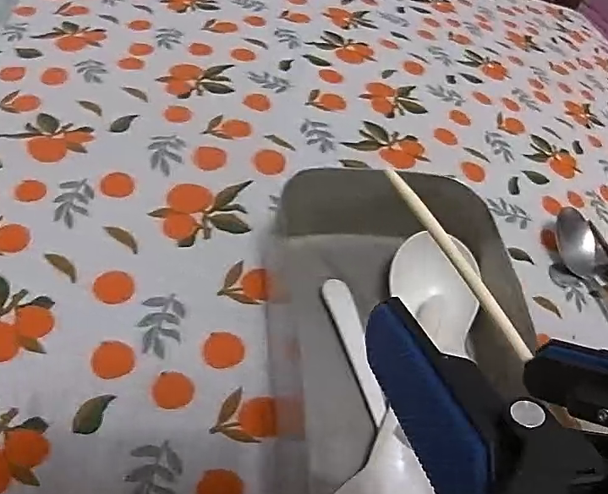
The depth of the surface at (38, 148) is 11.8 inches.
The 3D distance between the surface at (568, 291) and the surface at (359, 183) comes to 7.2 inches.
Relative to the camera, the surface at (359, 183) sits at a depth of 11.2 inches.
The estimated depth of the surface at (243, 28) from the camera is 17.8 inches.
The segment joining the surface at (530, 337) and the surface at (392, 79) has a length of 11.2 inches.
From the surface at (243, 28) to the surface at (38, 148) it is 9.4 inches.
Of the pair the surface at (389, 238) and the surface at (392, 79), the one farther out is the surface at (392, 79).
